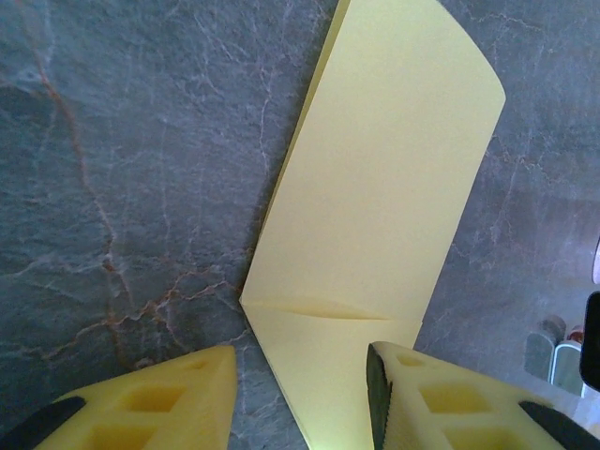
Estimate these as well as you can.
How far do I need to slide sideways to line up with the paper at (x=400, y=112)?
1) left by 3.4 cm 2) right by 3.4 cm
2
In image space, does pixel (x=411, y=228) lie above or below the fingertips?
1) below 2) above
2
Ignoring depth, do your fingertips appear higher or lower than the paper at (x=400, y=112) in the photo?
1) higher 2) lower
2
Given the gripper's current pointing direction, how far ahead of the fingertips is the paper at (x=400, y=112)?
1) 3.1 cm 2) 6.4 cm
2
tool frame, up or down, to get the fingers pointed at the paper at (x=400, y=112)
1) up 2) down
1
